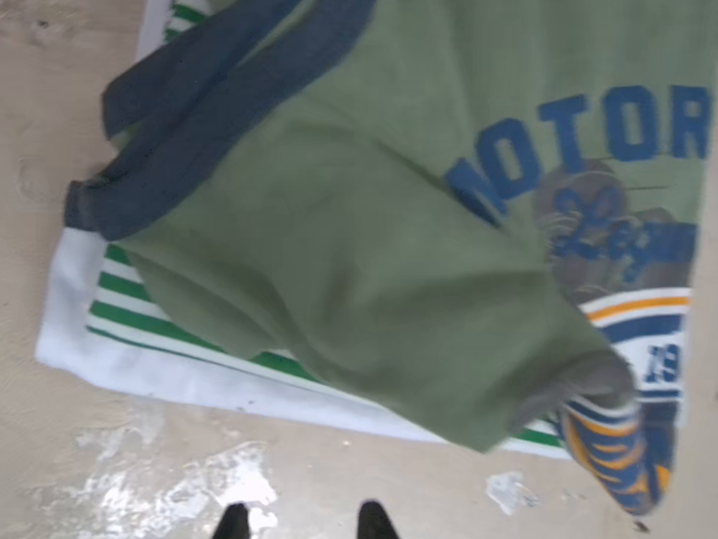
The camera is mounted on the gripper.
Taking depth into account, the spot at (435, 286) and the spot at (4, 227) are 170 mm apart.
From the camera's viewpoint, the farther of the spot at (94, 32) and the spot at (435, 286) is the spot at (94, 32).
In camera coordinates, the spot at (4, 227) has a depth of 184 mm.
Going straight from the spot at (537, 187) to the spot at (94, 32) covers 187 mm.
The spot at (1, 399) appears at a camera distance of 184 mm.
